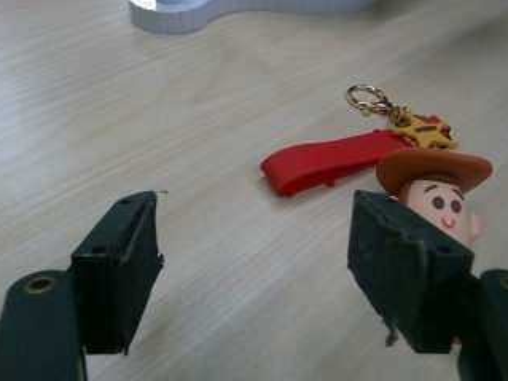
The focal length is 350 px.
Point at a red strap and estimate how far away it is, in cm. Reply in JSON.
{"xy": [309, 164], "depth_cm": 14.9}
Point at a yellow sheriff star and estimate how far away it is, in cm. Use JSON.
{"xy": [416, 129], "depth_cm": 17.2}
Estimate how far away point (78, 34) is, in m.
0.238
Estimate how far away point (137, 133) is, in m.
0.177
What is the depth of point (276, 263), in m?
0.134
